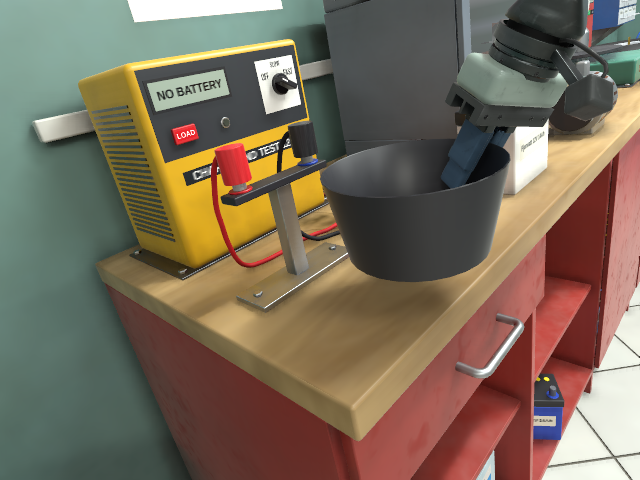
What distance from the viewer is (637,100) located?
1.138 meters

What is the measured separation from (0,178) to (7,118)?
0.304ft

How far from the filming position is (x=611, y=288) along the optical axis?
4.059ft

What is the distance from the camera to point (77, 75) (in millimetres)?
701

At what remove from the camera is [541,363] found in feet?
3.142

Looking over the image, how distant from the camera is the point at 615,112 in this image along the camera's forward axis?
1063 millimetres

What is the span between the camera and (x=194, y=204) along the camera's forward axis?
61.8 centimetres

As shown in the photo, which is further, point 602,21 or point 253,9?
point 602,21

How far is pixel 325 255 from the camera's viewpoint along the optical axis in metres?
0.594

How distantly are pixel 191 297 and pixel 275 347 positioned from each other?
0.625ft

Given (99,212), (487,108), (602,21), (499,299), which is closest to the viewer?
(487,108)

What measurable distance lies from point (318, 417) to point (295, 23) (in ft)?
3.017

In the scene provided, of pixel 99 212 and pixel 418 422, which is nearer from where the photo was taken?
pixel 418 422

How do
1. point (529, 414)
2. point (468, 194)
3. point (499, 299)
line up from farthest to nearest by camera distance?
point (529, 414), point (499, 299), point (468, 194)

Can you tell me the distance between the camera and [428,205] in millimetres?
336

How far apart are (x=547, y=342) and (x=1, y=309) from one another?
1.125 meters

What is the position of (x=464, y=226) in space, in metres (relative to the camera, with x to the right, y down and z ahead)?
(0.122, -0.011, 0.355)

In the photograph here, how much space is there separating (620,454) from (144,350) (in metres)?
1.256

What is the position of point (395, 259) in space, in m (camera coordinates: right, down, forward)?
(0.068, 0.017, 0.376)

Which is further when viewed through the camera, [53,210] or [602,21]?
[602,21]

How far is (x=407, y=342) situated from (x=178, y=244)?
38.9 cm

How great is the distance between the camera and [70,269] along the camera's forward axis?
73.9cm

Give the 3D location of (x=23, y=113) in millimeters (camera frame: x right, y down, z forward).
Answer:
(-464, -198, 657)
